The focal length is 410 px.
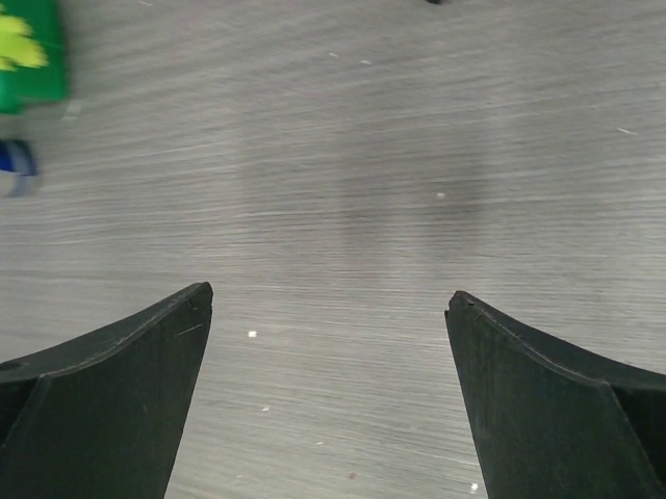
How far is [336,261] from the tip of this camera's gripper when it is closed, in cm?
12.3

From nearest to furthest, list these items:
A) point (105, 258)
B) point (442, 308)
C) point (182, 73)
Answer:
point (442, 308)
point (182, 73)
point (105, 258)

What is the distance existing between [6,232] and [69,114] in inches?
6.01

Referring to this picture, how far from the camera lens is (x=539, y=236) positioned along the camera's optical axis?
224 mm

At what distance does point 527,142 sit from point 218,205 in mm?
207

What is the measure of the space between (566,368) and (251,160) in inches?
9.59

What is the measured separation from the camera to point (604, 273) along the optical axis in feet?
0.706

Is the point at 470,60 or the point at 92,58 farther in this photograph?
the point at 92,58

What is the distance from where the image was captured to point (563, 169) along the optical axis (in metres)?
0.213

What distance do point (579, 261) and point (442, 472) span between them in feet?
0.540

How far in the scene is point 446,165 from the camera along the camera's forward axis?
0.235 metres

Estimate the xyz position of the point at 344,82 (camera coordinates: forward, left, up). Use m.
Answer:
(0.247, -0.006, 0.101)

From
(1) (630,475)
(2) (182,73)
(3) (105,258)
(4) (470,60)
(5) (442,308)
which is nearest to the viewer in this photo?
(1) (630,475)

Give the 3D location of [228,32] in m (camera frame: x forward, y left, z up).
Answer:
(0.270, 0.071, 0.145)

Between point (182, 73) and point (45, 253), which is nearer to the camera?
point (182, 73)

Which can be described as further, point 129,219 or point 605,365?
point 129,219

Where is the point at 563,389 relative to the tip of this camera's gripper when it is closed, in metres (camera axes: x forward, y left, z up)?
(-0.075, -0.045, -0.008)

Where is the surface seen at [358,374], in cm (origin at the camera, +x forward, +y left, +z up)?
(28.2, -1.7, -8.7)

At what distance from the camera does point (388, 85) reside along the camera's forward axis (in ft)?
0.782

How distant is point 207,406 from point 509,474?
0.297m

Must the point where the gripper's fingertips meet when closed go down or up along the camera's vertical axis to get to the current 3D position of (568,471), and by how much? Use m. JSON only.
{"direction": "down", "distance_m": 0.023}

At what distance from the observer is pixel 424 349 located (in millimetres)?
261

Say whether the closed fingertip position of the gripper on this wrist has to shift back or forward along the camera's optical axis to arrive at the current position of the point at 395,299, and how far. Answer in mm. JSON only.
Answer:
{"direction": "forward", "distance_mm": 112}

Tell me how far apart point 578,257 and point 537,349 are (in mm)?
157

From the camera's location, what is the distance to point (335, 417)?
0.296 metres

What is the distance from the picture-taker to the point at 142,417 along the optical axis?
9.7 centimetres

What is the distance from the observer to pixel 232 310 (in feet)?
1.022
